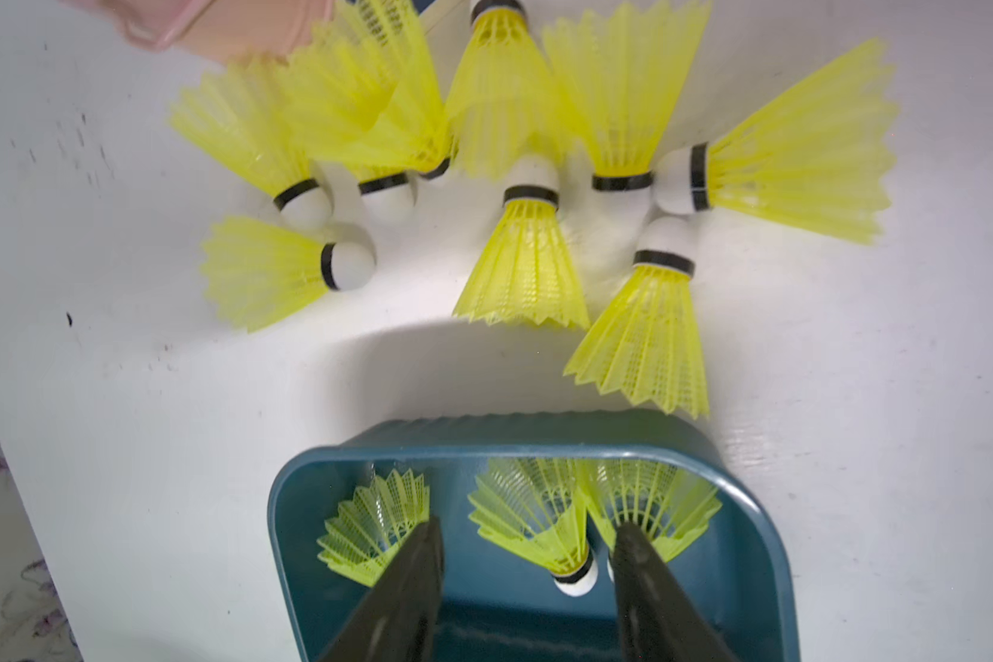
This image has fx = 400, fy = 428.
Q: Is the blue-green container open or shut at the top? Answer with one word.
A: Open
Q: how much further forward from the fingertips to the shuttlecocks at (524, 269)
Give it in cm. Return JSON.
A: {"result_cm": 10.2}
Q: Could you tell me how far to the left or right the shuttlecocks at (524, 269) is from the fingers in cm? Return JSON. Use signs: + is right.
A: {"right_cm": 0.3}
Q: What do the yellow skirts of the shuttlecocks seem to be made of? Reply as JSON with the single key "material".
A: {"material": "plastic"}
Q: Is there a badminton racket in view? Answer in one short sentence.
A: No, there is no badminton racket in view.
